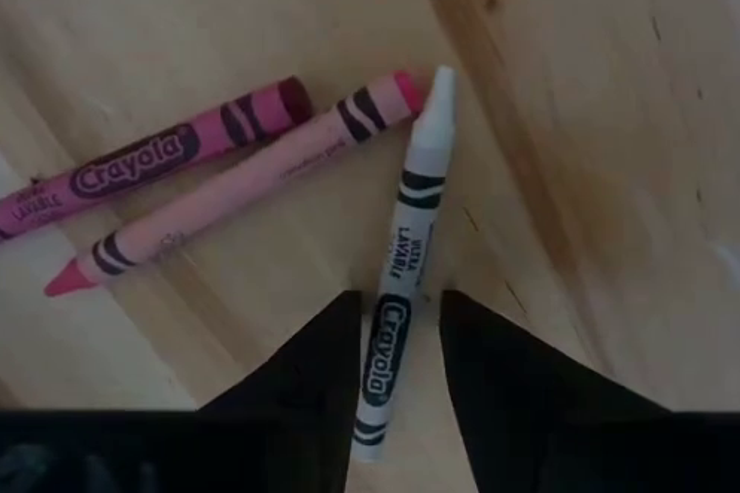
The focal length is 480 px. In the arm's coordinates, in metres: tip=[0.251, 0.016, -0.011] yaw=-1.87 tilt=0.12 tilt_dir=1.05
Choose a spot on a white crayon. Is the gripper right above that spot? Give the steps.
White crayon: at (396, 261)
Spot straight below the gripper: (411, 313)
Gap right in the image ~ -0.003 m
Gap up in the image ~ 0.016 m
Image right, in the arm's axes = (cos(yaw), sin(yaw)) = (cos(-1.87), sin(-1.87)) = (-0.295, -0.956)
Image up, in the arm's axes = (-sin(yaw), cos(yaw)) = (0.956, -0.295)
Move = gap right * image right + gap up * image up = -0.003 * (-0.295, -0.956) + 0.016 * (0.956, -0.295) = (0.016, -0.002) m
Goal = tip + move = (0.251, 0.016) + (0.016, -0.002) = (0.267, 0.014) m
Length of the move = sqrt(0.016**2 + (-0.002)**2) = 0.016 m
Lined up (within 0.02 m)? 0.016 < 0.02, so yes
